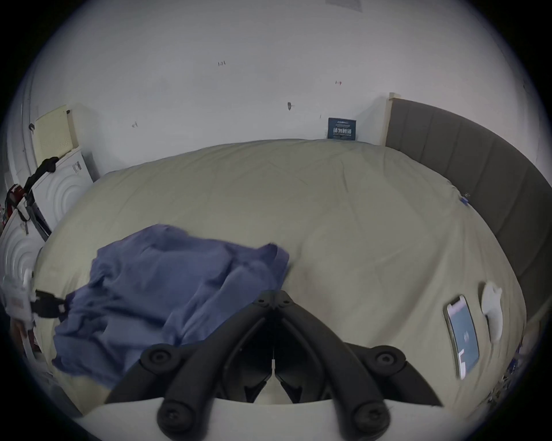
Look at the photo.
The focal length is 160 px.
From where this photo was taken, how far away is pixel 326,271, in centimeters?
Depth: 22 cm.
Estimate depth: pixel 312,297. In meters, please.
That's 0.19 m.
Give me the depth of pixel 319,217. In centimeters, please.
About 30 cm.
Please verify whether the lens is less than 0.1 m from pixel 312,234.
no
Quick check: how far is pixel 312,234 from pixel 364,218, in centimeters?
It's about 12 cm.
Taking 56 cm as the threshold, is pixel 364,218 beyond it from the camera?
no
